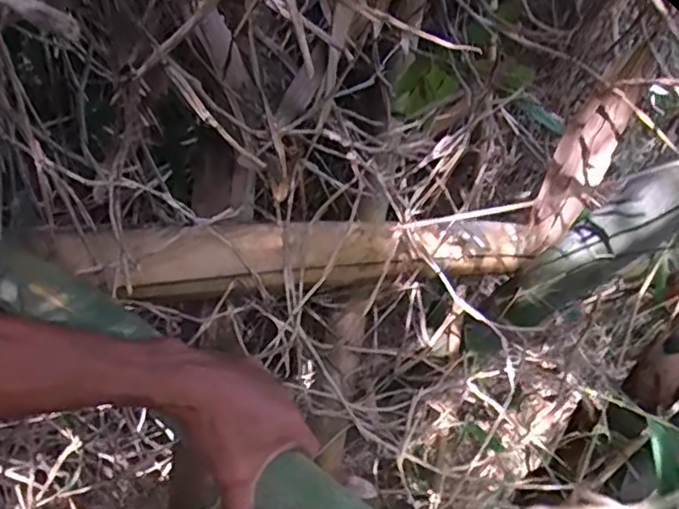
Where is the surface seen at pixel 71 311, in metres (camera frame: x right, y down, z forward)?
(-0.190, 0.041, 0.451)

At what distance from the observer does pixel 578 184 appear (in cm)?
78.9

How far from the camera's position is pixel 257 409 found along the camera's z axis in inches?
16.59

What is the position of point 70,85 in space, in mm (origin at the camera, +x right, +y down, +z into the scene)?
(-293, -184, 692)

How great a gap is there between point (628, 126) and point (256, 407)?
1.763ft

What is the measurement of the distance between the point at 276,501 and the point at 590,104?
0.543 metres

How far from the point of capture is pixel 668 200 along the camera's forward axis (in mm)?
748

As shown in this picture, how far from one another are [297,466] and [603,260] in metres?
0.576

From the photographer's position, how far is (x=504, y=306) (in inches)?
38.49

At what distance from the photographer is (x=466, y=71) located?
30.87 inches

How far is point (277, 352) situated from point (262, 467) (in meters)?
0.271

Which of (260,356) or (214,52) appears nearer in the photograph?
(214,52)

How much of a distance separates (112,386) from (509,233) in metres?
0.732

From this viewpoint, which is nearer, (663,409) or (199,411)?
(199,411)

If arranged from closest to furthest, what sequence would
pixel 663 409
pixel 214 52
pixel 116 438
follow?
pixel 214 52 → pixel 663 409 → pixel 116 438

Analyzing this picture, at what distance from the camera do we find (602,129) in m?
0.731

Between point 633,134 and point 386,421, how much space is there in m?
0.503

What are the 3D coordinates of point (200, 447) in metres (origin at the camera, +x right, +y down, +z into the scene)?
(-0.088, 0.123, 0.404)

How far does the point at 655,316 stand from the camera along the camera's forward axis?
1.440 metres

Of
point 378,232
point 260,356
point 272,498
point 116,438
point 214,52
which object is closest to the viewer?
point 272,498

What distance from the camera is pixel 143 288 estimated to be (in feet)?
1.949

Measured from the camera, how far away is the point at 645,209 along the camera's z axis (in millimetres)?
774

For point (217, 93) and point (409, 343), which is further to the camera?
point (409, 343)
